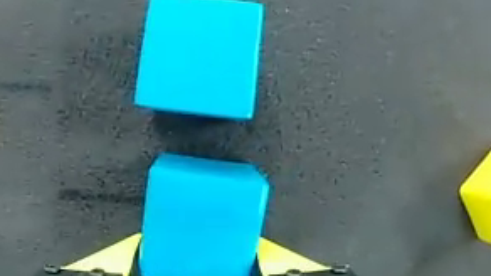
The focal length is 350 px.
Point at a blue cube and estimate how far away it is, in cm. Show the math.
Pixel: (205, 206)
Opposite edges: (143, 215), (261, 230)
Size in pixels = √((261 - 143)² + (230 - 215)²) = 119 px
Physical size ≈ 2.9 cm
Distance from the camera = focal length × physical size / size in pixels = 350 × 2.9 / 119 = 8.5 cm
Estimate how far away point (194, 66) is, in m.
0.09
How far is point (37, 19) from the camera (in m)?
0.12
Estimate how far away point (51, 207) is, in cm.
11.6
